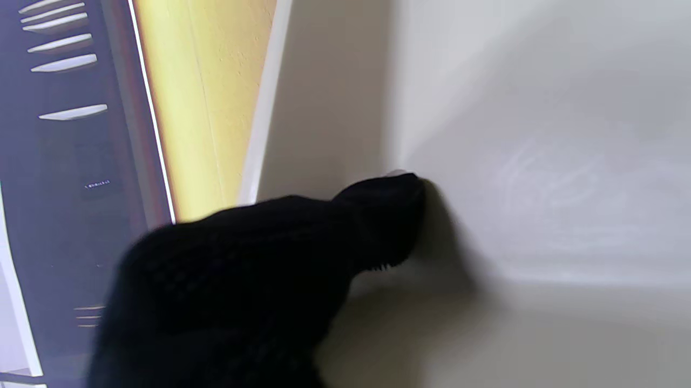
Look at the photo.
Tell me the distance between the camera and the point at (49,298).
350 millimetres

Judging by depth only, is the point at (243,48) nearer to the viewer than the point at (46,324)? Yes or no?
yes

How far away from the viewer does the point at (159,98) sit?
321 millimetres

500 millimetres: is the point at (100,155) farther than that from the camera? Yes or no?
no

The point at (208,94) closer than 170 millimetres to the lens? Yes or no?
no

